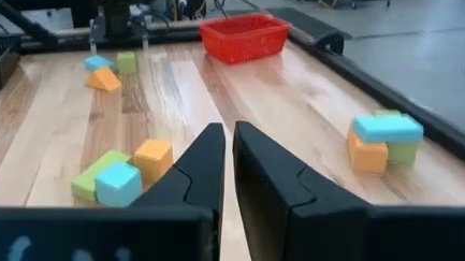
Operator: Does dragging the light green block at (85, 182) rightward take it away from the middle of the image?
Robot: no
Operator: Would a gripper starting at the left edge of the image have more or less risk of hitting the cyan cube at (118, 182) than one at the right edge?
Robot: more
